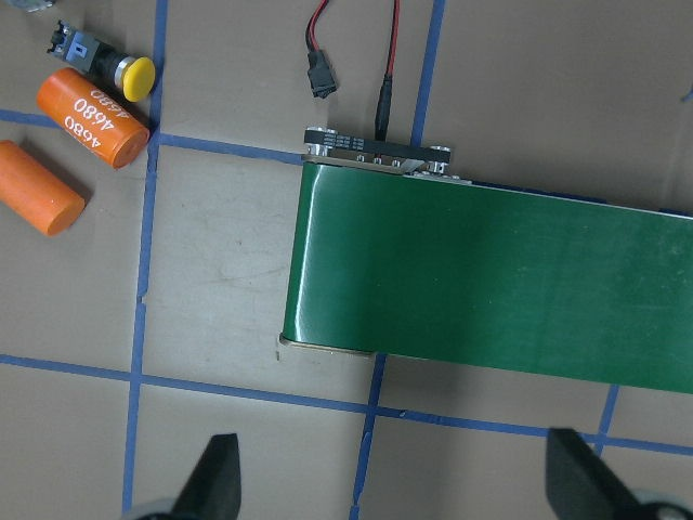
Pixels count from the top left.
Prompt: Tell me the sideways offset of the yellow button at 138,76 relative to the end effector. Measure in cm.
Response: 19.2 cm left

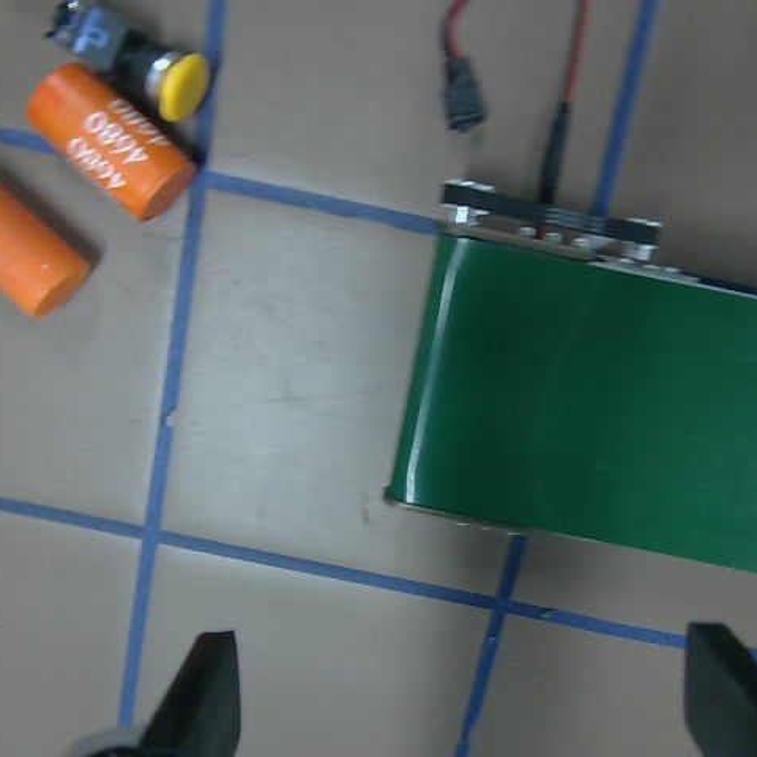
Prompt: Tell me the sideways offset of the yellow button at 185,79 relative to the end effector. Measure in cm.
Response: 13.0 cm left

